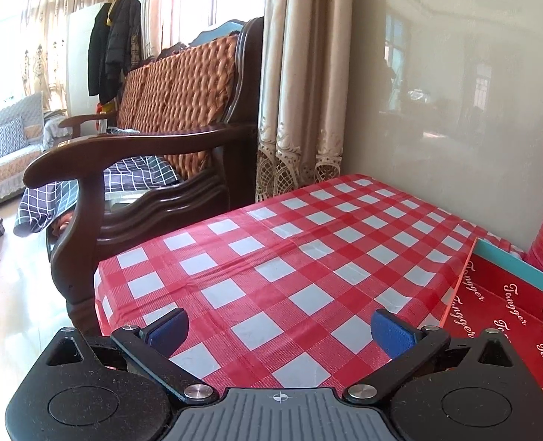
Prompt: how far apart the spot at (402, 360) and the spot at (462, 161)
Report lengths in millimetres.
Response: ~517 mm

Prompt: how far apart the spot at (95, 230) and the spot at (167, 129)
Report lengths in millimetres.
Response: ~562 mm

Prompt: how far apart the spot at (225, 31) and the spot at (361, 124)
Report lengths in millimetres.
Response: ~552 mm

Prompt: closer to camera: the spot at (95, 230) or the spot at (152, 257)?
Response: the spot at (152, 257)

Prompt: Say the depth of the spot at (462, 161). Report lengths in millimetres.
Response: ~438 mm

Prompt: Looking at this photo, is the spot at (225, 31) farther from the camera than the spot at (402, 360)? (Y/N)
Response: Y

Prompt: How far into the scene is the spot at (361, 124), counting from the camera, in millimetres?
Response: ~591 mm

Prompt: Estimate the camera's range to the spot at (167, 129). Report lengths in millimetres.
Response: ~968 mm

